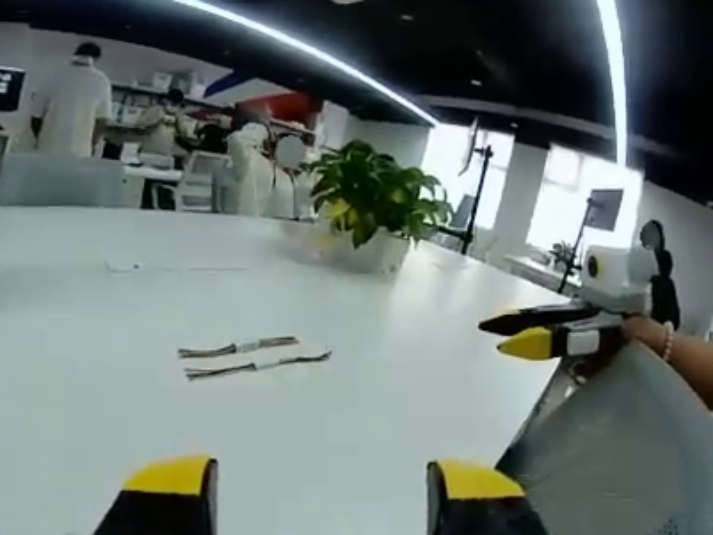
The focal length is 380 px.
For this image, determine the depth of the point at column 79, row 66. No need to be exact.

172 cm

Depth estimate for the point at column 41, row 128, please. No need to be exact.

167 cm

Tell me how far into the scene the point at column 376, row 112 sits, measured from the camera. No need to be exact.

691 cm

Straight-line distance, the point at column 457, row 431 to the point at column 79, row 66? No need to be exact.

281 cm

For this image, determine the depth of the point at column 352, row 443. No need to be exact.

30 cm

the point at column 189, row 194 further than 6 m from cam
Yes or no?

No

